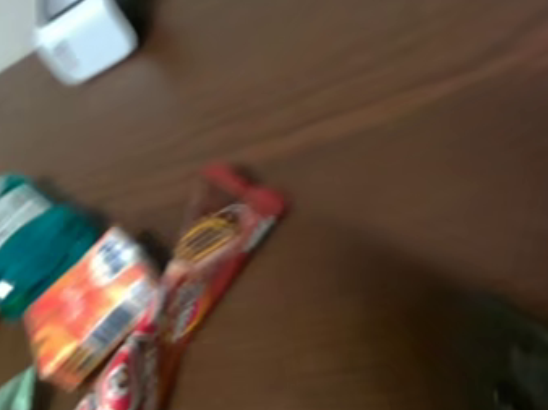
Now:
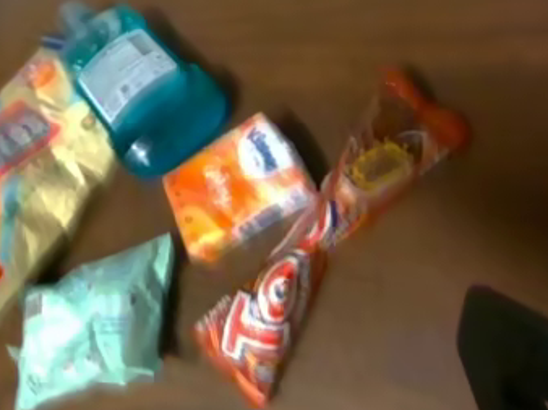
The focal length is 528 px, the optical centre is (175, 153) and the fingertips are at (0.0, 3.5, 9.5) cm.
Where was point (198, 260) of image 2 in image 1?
[55, 379]
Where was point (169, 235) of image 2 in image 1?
[33, 365]
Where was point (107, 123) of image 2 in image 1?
out of view
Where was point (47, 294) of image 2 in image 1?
out of view
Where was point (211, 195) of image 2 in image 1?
[66, 312]
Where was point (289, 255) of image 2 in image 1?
[127, 341]
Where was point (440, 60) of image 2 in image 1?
[262, 154]
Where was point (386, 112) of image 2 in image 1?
[212, 196]
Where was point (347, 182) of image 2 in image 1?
[180, 260]
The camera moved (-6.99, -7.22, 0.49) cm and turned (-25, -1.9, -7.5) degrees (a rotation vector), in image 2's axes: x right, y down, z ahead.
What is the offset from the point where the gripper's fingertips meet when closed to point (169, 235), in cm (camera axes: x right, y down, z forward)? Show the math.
Same point in image 1: (33, 365)
Lens distortion: small
With the camera's turn undone = (33, 365) rotated by (25, 1.9, 7.5) degrees = (50, 107)
Shift in y = 107 - 235 = -128 px
Pixels from centre = 107 - 153 = -46 px
Depth = (focal length * move down - pixels from centre * move ahead) / shift = (528 * (-7.22) - (-46) * 0.49) / (-128) = (-3812.16 - (-22.54)) / (-128) = -3789.62 / (-128) = 29.6 cm
Right of the camera = (x - centre x) * depth / focal length = (169 - 175) * 29.6 / 528 = -0.3 cm
Down from the camera = (y - centre y) * depth / focal length = (235 - 153) * 29.6 / 528 = 4.6 cm
Offset = (right, down, depth) - fingertips = (-0.3, 4.6, 29.6) - (0.0, 3.5, 9.5) = (-0.3, 1.1, 20.1) cm
Between the fingers? no
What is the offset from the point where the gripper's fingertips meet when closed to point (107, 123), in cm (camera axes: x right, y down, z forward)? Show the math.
Same point in image 1: out of view, so can't triangulate
Estimated depth: about 33.3 cm
Right of the camera = (x - centre x) * depth / focal length = (107 - 175) * 33.3 / 528 = -4.3 cm
Down from the camera = (y - centre y) * depth / focal length = (123 - 153) * 33.3 / 528 = -1.9 cm
Offset = (right, down, depth) - fingertips = (-4.3, -1.9, 33.3) - (0.0, 3.5, 9.5) = (-4.3, -5.4, 23.8) cm
Between the fingers? no
